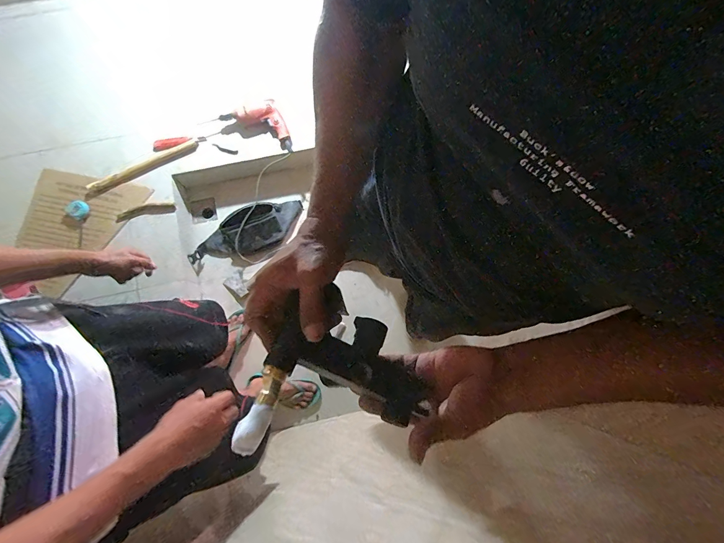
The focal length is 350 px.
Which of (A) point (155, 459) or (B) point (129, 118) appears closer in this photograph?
(A) point (155, 459)

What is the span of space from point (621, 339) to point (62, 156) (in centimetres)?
181.4

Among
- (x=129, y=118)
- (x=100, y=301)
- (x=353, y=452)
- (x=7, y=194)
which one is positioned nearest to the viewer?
(x=353, y=452)

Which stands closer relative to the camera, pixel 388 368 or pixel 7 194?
pixel 388 368

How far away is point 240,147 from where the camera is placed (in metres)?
1.33

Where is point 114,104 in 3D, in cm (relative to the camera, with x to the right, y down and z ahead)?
(-109.7, -74.2, 155.5)

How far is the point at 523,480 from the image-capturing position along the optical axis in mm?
577

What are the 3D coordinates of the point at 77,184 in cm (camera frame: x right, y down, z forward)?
(-102.6, -31.4, 126.4)

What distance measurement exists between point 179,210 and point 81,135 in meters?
0.67

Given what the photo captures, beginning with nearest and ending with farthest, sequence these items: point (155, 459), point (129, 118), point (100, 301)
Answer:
point (155, 459) → point (100, 301) → point (129, 118)

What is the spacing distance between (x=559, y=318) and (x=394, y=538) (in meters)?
0.41

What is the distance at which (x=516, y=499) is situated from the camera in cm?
53.7

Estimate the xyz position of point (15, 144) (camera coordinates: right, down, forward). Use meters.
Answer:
(-1.342, -0.494, 1.357)

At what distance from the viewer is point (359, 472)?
0.78 meters

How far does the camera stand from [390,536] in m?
0.53

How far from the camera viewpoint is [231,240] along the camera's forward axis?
1.33 m

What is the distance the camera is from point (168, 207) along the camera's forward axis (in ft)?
4.23

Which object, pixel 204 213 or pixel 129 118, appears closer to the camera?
pixel 204 213

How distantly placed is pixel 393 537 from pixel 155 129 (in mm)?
1939

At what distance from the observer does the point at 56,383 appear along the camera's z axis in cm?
41.7

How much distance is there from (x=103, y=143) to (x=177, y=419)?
1.48 m

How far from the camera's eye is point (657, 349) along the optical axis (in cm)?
30.9

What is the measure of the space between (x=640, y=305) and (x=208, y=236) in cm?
138.8
